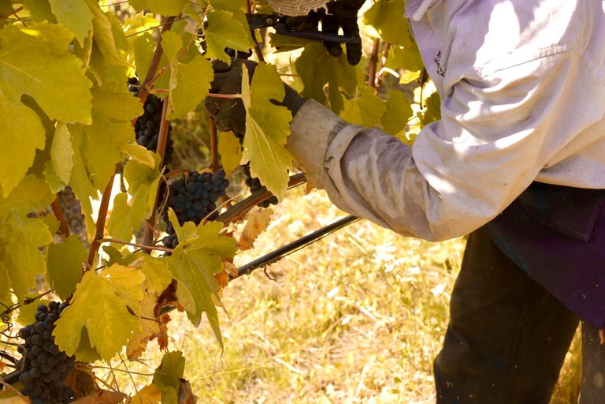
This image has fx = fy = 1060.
<question>Is the grape bunch at (150, 123) in excess of 0.9 m from the lens? (Y/N)</question>
<answer>Y</answer>
<question>I'd like the distance from the camera to the sleeve cuff. I need it in metres.</question>
<answer>1.53 m</answer>
<question>how far apart the green grape leaf at (267, 129) and the grape stem at (161, 152)
I need it in metres.</question>
<answer>0.17 m</answer>
<question>Camera distance of the green grape leaf at (267, 129)? I need it in metres.</question>
<answer>1.44 m</answer>
